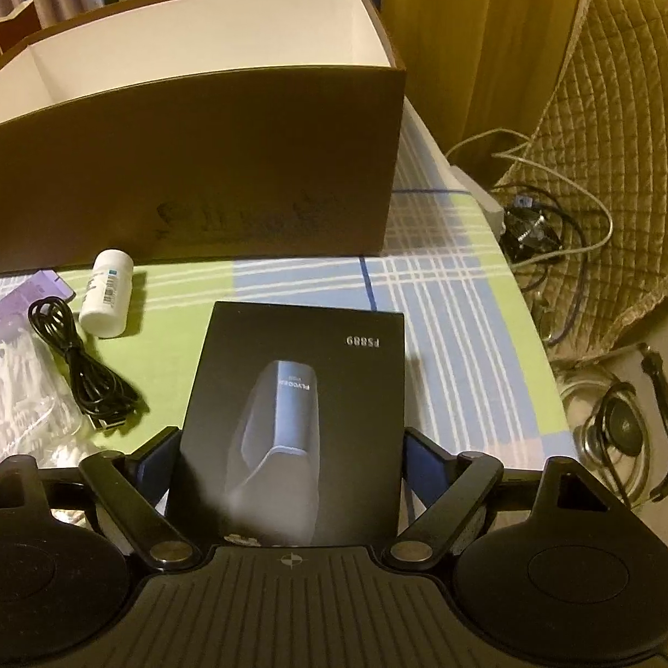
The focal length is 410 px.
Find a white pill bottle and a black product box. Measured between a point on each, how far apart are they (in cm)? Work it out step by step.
White pill bottle: at (101, 316), depth ≈ 20.1 cm
Black product box: at (293, 429), depth ≈ 12.1 cm
Offset across the image ≈ 10.8 cm
Depth offset = 20.1 - 12.1 = 8.0 cm
Total distance = √(offset across the image² + depth offset²) = √(10.8² + 8.0²) = 13.4 cm
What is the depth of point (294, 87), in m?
0.141
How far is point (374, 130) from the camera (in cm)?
15.6
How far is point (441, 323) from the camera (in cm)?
20.7
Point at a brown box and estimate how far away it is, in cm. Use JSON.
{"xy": [232, 116], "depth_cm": 15.3}
